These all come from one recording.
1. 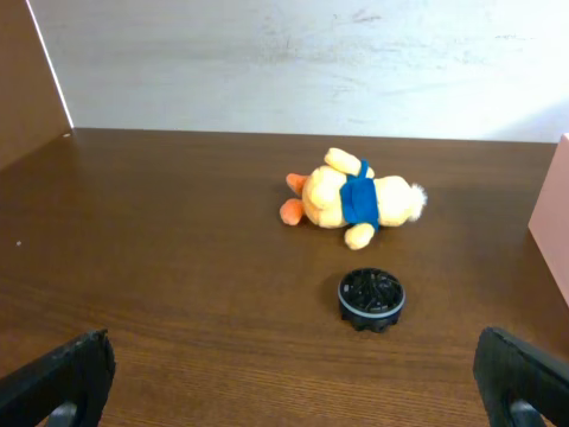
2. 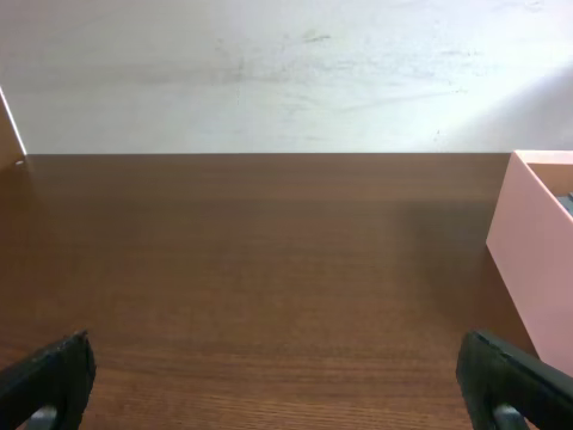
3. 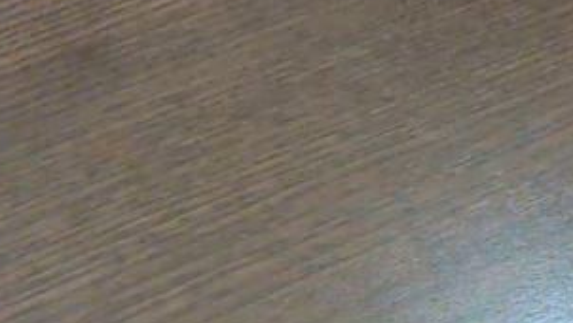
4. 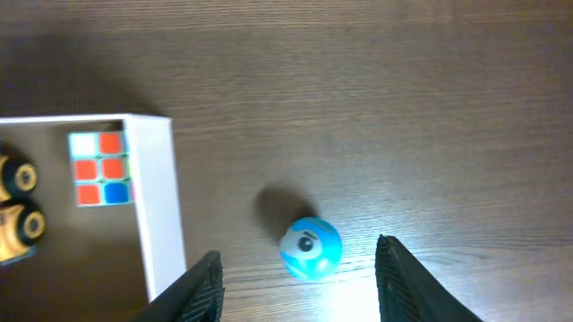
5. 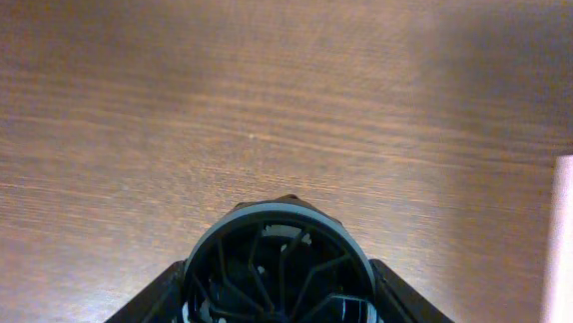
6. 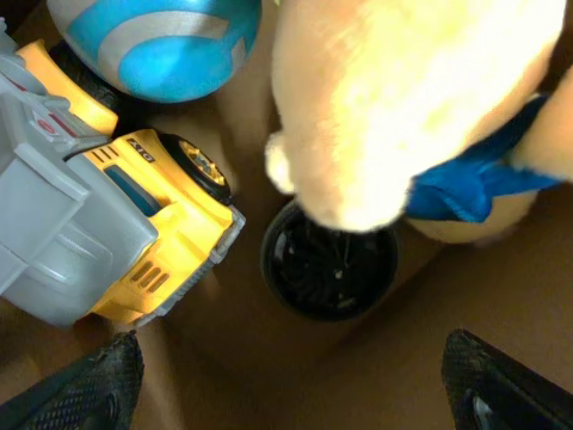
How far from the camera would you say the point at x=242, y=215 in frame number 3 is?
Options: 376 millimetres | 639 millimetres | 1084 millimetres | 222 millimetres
222 millimetres
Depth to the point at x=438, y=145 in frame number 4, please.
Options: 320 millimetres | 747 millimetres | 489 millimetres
320 millimetres
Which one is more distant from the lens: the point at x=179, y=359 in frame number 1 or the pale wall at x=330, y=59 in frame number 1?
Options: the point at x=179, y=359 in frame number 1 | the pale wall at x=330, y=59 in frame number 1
the pale wall at x=330, y=59 in frame number 1
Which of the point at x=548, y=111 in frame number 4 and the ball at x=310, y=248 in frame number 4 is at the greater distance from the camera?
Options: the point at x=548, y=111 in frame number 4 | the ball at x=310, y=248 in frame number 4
the point at x=548, y=111 in frame number 4
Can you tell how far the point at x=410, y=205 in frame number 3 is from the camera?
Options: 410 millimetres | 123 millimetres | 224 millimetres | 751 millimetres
224 millimetres
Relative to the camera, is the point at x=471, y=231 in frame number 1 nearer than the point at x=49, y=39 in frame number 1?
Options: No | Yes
Yes
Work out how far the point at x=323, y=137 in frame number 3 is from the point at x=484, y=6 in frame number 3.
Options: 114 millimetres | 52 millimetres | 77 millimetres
77 millimetres
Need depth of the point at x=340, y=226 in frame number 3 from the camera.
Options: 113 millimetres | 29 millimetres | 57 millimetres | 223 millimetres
223 millimetres
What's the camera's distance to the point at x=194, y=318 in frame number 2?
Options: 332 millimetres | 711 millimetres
332 millimetres
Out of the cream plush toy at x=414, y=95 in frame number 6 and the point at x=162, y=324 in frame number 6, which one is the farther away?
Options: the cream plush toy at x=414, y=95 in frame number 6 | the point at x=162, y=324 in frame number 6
the point at x=162, y=324 in frame number 6
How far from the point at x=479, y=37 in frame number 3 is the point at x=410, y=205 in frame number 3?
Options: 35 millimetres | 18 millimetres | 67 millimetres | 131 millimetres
67 millimetres
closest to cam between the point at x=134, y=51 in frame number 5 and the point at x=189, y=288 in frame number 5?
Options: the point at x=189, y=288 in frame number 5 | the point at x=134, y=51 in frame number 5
the point at x=189, y=288 in frame number 5
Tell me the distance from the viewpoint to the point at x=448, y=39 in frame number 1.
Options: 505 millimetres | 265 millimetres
505 millimetres
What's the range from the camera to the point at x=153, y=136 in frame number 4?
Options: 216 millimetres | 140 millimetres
216 millimetres
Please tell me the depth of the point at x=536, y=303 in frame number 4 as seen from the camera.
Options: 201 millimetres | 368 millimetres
368 millimetres
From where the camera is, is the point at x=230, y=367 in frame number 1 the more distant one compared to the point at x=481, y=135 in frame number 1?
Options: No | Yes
No
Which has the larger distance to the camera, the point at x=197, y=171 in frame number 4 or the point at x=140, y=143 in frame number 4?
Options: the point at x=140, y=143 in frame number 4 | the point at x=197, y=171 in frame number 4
the point at x=197, y=171 in frame number 4
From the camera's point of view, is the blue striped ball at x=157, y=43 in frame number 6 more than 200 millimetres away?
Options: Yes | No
No
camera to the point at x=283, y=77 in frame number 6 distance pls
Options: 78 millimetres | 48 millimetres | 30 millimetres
78 millimetres
